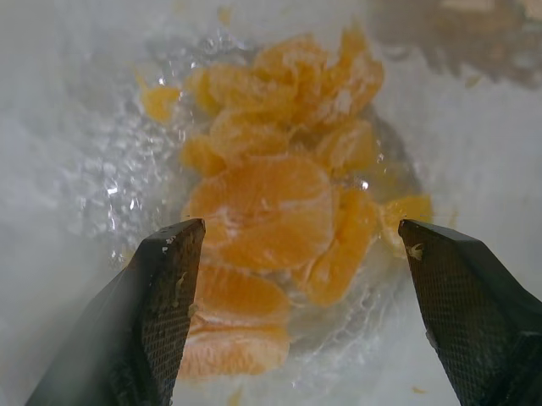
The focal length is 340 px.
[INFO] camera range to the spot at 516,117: 13.0 cm
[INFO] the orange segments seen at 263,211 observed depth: 11.6 cm
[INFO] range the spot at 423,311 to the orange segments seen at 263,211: 5.9 cm
